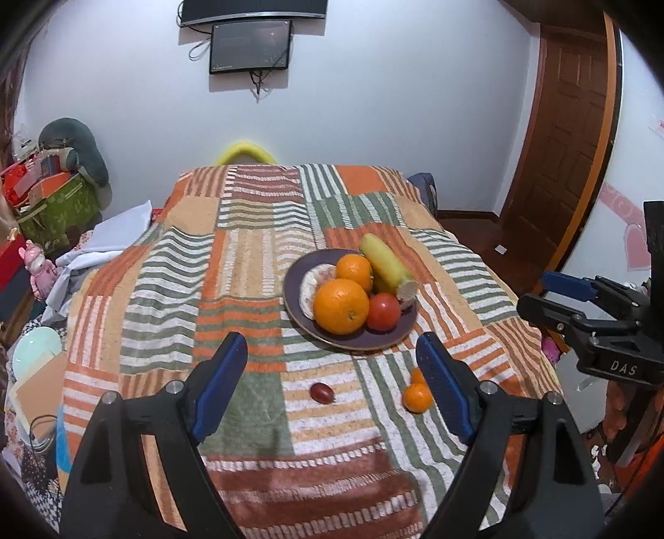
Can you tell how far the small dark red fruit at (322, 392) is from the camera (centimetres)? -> approximately 24.0 centimetres
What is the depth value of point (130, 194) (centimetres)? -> approximately 113.6 centimetres
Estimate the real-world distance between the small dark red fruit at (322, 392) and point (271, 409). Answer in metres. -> approximately 0.057 metres
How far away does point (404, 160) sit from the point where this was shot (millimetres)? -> approximately 1517 millimetres
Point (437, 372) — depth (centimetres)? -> approximately 8.9 centimetres
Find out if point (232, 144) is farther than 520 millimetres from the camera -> yes
